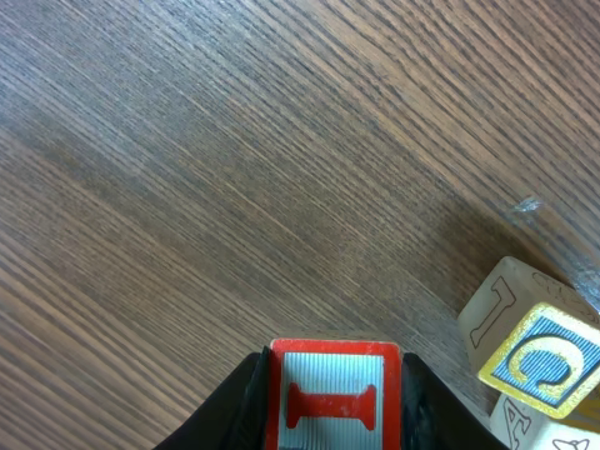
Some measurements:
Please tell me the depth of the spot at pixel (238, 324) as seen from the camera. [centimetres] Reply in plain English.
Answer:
The estimated depth of the spot at pixel (238, 324) from the camera is 15.4cm.
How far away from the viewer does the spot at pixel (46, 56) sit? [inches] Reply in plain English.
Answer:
The camera sees the spot at pixel (46, 56) at a depth of 5.2in.
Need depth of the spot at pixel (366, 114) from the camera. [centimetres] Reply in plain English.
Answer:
The distance from the camera to the spot at pixel (366, 114) is 12.0cm.
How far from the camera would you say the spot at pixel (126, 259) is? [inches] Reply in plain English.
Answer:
From the lens, the spot at pixel (126, 259) is about 6.0in away.
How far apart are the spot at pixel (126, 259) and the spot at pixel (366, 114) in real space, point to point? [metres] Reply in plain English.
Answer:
Straight-line distance, the spot at pixel (126, 259) to the spot at pixel (366, 114): 0.100m.
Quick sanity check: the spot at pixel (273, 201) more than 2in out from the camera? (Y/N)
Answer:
Y.
